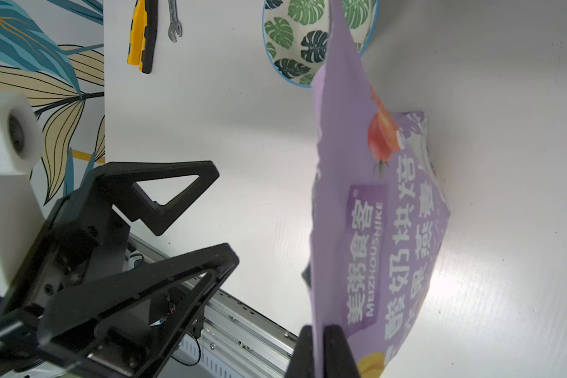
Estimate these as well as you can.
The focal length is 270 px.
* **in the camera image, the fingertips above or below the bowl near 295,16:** Below
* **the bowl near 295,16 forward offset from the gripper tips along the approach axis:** 274 millimeters
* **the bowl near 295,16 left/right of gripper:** Left
